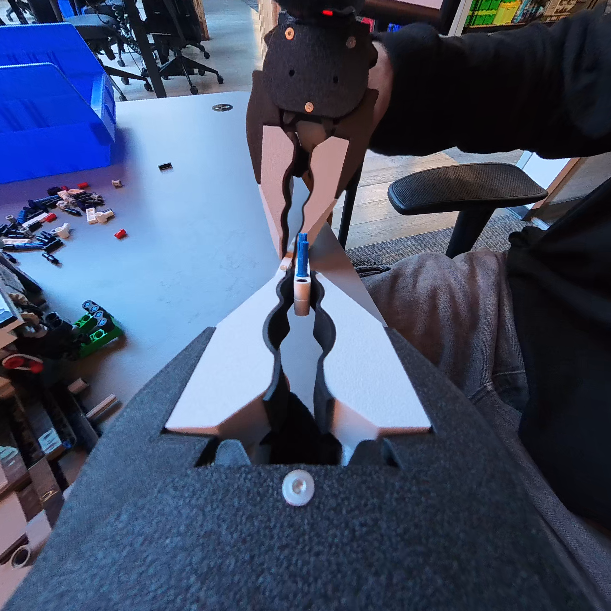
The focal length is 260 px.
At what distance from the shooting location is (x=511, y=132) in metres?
0.288

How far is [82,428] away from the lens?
5.96 inches

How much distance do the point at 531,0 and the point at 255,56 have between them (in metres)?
4.293

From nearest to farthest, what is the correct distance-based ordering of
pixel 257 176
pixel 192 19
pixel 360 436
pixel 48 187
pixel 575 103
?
pixel 360 436, pixel 257 176, pixel 575 103, pixel 48 187, pixel 192 19

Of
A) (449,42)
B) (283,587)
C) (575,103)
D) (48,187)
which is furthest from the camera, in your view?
(48,187)

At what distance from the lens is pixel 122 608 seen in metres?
0.037

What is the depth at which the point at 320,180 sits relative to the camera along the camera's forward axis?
0.200m

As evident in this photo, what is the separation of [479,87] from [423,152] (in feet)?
0.222

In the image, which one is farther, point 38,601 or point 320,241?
point 320,241

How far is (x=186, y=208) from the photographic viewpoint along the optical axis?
28.8cm

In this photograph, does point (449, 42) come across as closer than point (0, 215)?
Yes

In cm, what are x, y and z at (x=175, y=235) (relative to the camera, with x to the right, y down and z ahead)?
(-12.9, -7.0, 26.1)

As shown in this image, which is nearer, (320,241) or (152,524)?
(152,524)

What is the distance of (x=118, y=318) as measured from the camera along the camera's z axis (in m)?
0.205

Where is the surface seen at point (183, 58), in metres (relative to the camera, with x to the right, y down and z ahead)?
(-1.190, -2.418, 2.552)

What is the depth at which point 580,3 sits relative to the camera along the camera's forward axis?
13.114 ft

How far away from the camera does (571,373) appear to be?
0.820 ft

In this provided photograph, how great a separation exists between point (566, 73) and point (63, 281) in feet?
1.622

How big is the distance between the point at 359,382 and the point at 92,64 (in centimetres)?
59.6

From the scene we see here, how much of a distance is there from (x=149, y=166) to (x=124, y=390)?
300 mm

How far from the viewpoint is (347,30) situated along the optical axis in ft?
0.540

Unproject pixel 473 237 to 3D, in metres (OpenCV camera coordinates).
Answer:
(0.305, -0.125, 0.483)
